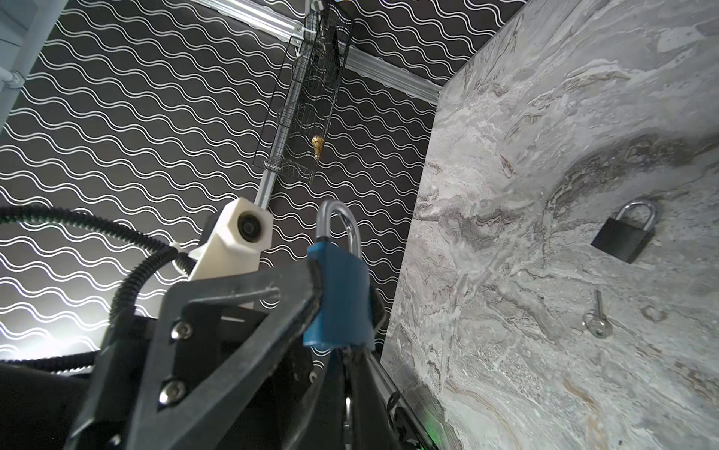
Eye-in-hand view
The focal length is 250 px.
Point (x=409, y=344) sits 52cm from the camera.
The camera depth at point (x=81, y=195) is 56cm.
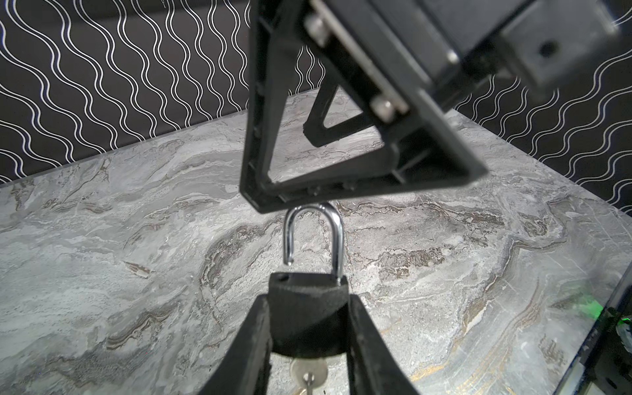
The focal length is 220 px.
Point (x=163, y=333) sits 29cm from the camera.
The camera depth at point (x=92, y=202) is 41cm.
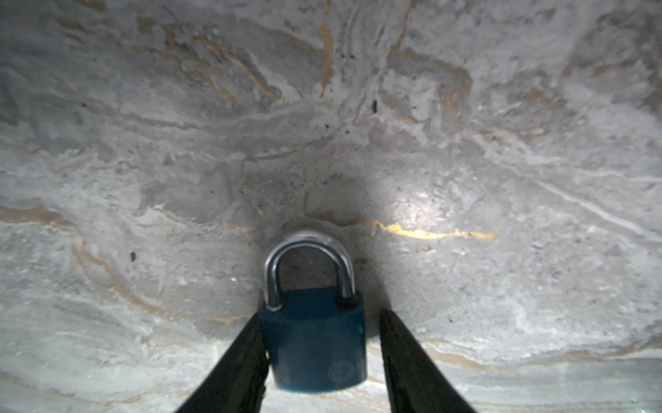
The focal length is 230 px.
Point (x=500, y=174) sits 8cm from the camera.
The camera depth at point (x=426, y=77) is 7cm.
